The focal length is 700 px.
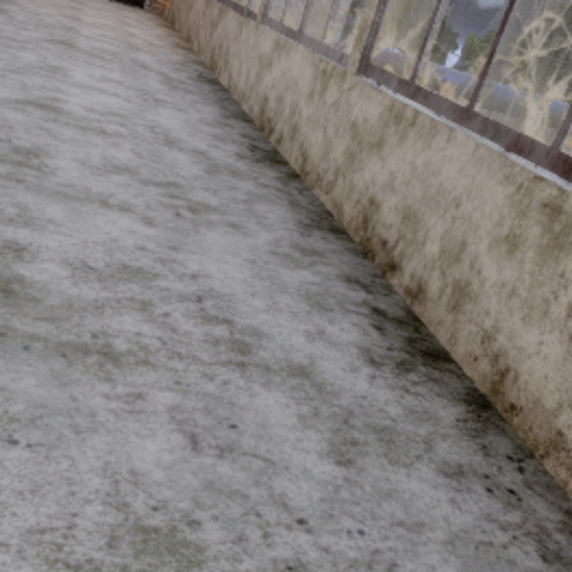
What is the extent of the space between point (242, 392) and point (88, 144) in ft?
9.15

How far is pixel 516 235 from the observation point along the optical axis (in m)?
2.76

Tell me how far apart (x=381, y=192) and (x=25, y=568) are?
305 centimetres

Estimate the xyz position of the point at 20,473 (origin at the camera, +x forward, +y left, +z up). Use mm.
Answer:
(1570, 628, -446)

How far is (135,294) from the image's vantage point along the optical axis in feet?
8.70

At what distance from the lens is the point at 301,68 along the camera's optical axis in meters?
5.84

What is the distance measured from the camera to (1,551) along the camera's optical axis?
1.34 meters

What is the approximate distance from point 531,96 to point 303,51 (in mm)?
12664

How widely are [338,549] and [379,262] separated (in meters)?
2.34

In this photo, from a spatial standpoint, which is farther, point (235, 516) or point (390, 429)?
point (390, 429)

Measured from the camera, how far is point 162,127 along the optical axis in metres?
5.57

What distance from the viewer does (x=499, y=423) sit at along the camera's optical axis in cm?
255

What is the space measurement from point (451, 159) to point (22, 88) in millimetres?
3578

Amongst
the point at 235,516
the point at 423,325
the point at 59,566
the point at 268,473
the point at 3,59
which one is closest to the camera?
the point at 59,566

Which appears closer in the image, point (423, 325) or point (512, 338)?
point (512, 338)

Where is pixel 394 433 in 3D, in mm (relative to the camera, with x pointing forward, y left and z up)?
(2253, -352, -493)

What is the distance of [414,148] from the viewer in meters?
3.71

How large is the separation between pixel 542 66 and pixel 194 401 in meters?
39.6

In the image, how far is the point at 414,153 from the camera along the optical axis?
12.1 feet

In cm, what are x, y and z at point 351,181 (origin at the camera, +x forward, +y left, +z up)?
(442, -39, 61)

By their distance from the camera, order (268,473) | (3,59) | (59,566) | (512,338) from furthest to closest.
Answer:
(3,59) → (512,338) → (268,473) → (59,566)

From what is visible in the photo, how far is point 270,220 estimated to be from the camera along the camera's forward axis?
4.08 m

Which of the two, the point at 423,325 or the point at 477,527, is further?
the point at 423,325
